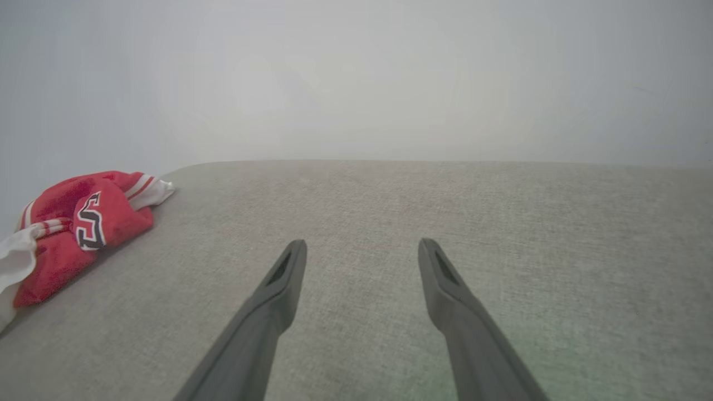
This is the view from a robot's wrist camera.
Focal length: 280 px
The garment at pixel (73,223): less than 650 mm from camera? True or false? True.
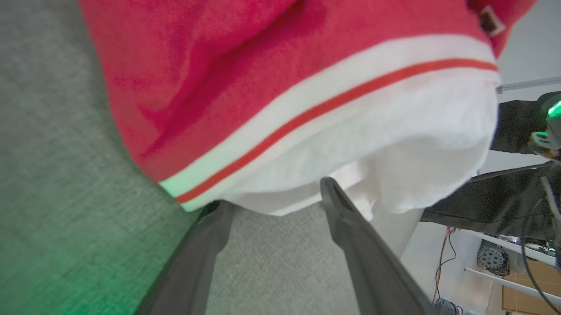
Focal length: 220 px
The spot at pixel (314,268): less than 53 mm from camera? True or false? False.
